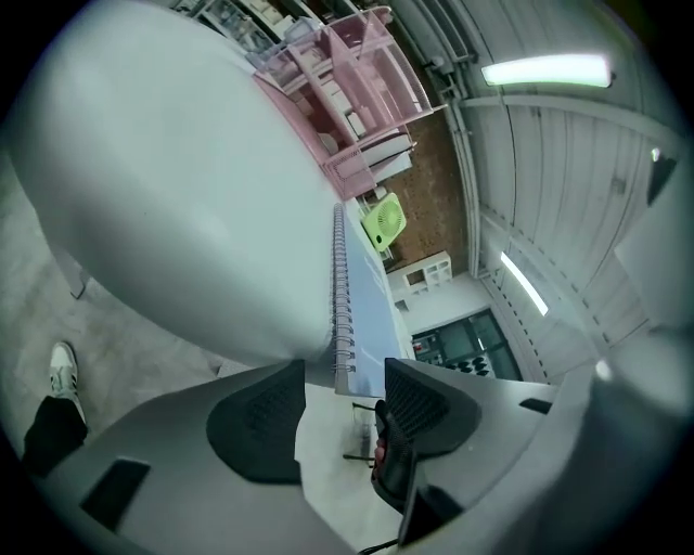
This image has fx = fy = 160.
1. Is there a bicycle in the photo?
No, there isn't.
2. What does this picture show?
A fisheye view from a gripper shows its jaws at a spiral-bound notebook on a white table, with a pink organiser and a green fan nearby in a room with bright ceiling lights.
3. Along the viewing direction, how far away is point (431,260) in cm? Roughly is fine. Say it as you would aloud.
three hundred forty-seven centimetres
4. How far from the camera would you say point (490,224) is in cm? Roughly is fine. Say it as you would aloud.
two hundred fifty-nine centimetres
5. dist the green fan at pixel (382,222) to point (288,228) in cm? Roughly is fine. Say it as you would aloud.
forty-two centimetres
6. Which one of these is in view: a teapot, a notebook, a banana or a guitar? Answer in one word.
Notebook
